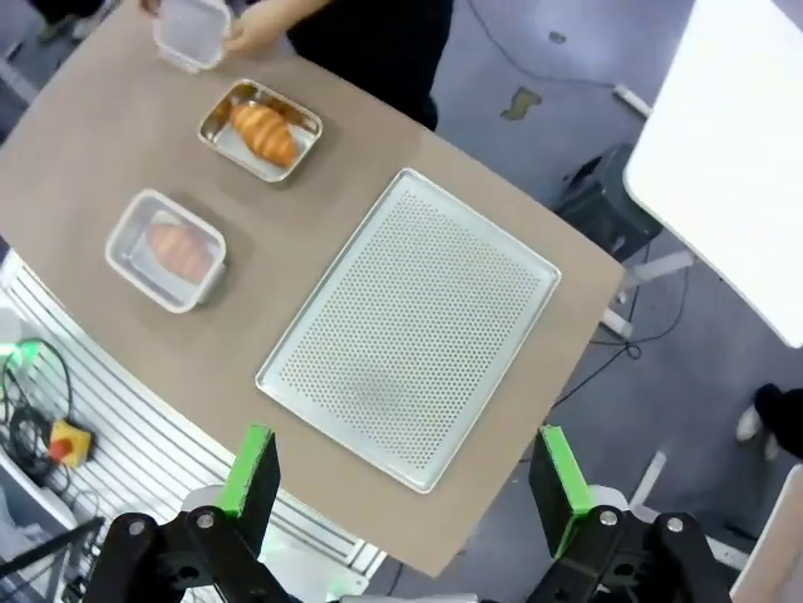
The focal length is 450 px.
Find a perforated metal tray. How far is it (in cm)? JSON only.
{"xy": [403, 342], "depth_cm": 67.1}
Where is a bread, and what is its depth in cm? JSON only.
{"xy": [260, 126], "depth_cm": 64.6}
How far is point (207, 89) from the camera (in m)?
0.699
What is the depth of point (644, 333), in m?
1.626
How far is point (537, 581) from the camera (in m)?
1.477
